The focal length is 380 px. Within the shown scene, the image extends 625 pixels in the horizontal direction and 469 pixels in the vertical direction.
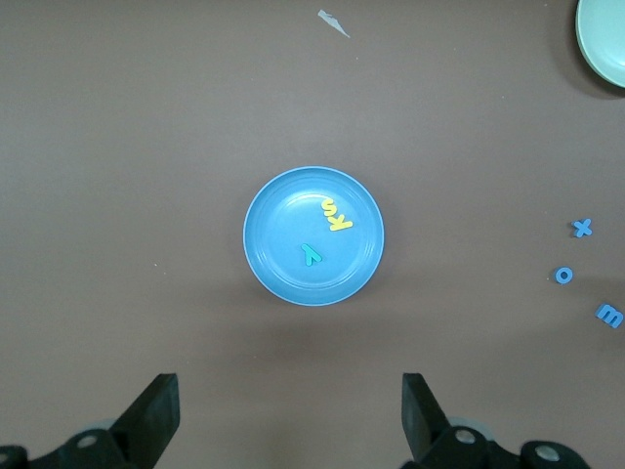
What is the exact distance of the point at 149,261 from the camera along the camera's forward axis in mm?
555

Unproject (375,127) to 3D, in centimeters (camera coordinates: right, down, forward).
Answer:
(8.5, -15.7, 53.5)

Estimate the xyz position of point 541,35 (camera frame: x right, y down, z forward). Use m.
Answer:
(0.313, -0.282, 0.520)

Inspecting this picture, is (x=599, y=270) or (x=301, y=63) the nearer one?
(x=301, y=63)

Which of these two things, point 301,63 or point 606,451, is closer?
point 301,63

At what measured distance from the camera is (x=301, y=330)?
0.57m

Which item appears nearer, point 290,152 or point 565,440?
point 290,152

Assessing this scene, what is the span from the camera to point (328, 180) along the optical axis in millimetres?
528

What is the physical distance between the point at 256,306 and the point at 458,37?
47.7cm

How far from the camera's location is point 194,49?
522mm

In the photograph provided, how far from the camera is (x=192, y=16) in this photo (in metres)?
0.52

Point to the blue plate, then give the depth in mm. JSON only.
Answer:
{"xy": [283, 245], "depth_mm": 543}

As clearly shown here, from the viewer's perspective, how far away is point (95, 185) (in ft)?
1.78

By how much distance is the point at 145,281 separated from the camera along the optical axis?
55.8cm

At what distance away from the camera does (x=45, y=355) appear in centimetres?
57.1

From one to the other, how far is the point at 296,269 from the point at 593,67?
0.49 meters

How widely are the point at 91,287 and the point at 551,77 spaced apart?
73.0cm

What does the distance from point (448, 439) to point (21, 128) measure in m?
0.66
